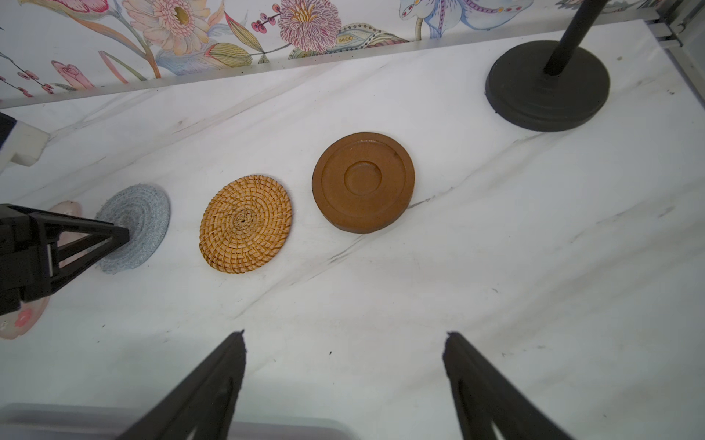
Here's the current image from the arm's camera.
If a cursor that belongs on the woven tan disc at 246,223 sat on the brown wooden disc at 363,173 instead, which way would it be off, left or right?

right

Which would survive longer if the image were gradually cropped from the left: the woven tan disc at 246,223 or the brown wooden disc at 363,173?

the brown wooden disc

